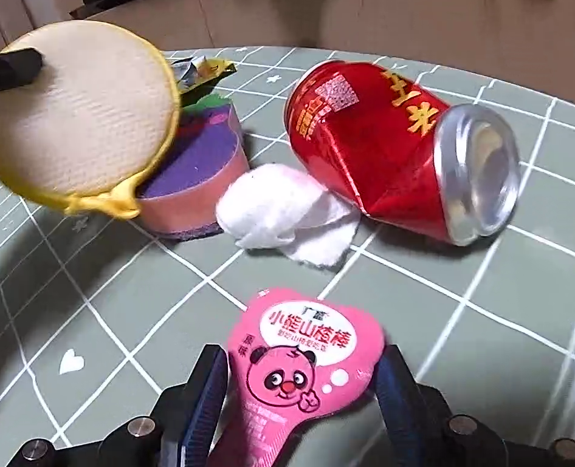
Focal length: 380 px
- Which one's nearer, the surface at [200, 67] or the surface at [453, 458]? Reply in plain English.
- Looks like the surface at [453, 458].
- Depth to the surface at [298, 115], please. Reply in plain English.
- Estimated at 16.3 centimetres.
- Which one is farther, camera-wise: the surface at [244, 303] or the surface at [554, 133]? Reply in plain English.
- The surface at [554, 133] lies farther out.
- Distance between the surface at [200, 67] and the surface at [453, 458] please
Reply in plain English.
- Approximately 34.0 centimetres.
